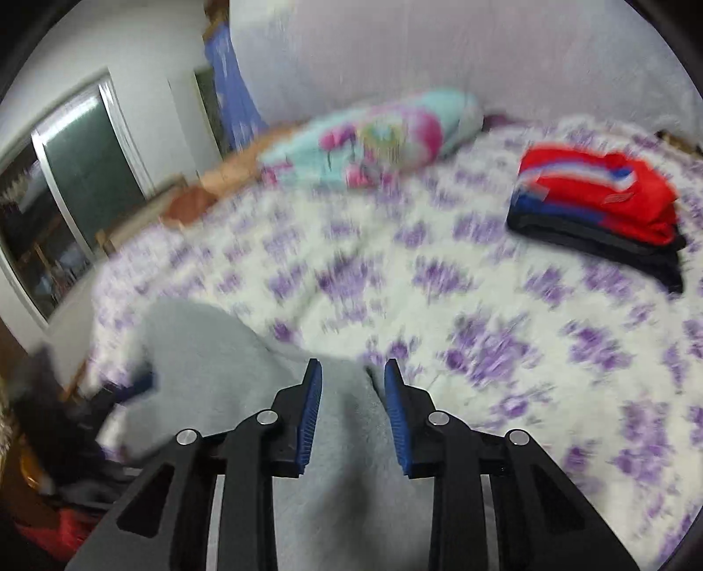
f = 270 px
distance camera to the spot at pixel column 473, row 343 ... 0.193 meters
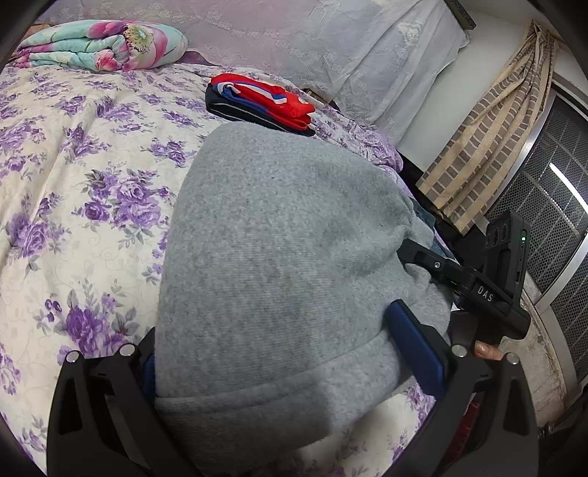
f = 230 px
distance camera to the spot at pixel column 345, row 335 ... 0.076 meters
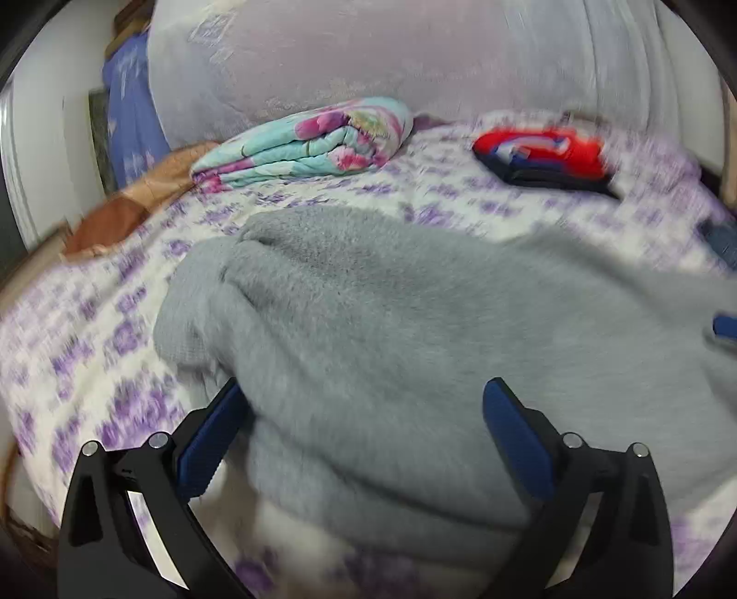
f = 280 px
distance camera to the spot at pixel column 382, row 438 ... 0.090 meters
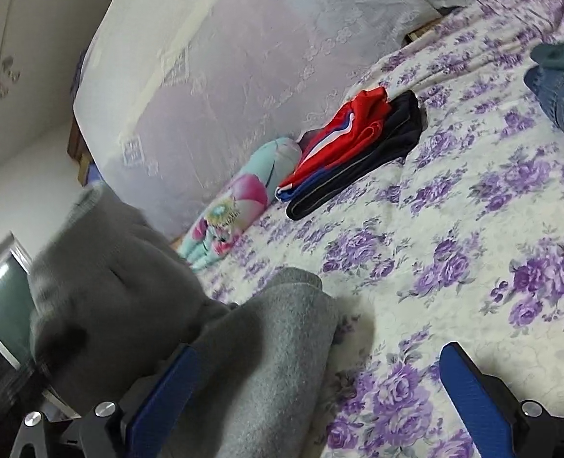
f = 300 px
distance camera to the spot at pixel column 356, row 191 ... 0.381 meters
